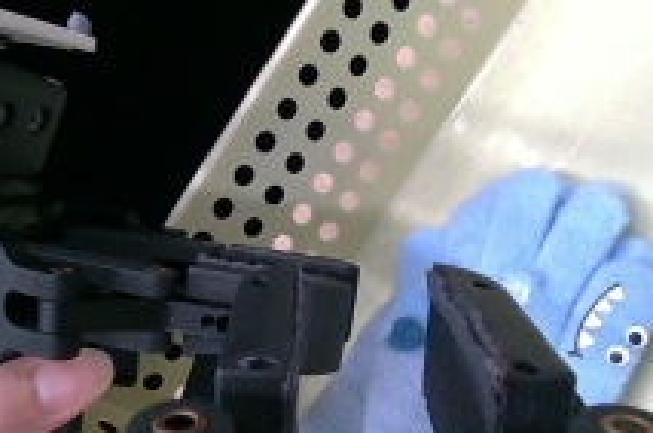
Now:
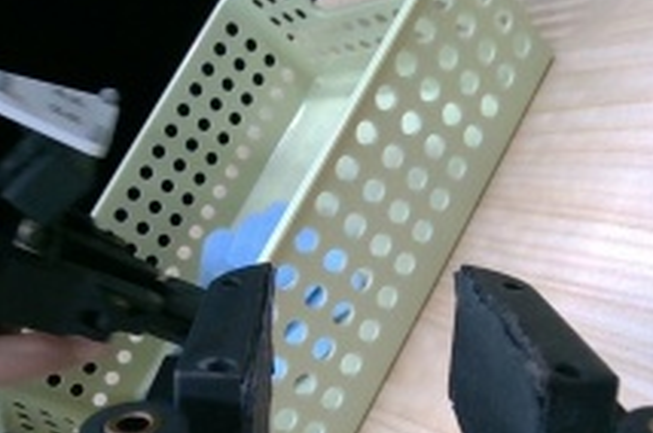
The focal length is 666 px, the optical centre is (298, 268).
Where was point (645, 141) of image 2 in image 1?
out of view
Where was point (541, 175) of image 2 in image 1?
out of view
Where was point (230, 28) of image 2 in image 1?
out of view
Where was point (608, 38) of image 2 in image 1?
out of view
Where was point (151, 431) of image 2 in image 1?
on the gripper
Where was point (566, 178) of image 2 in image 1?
out of view
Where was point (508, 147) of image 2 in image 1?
out of view
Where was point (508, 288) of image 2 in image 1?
on the gripper
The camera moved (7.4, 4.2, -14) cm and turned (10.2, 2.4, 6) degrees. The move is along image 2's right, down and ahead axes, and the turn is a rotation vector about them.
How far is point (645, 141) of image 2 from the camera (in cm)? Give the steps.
Match in image 1: out of view, so can't triangulate
Depth ≈ 23.6 cm
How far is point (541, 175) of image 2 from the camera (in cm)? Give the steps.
Match in image 1: out of view, so can't triangulate
Depth ≈ 26.5 cm
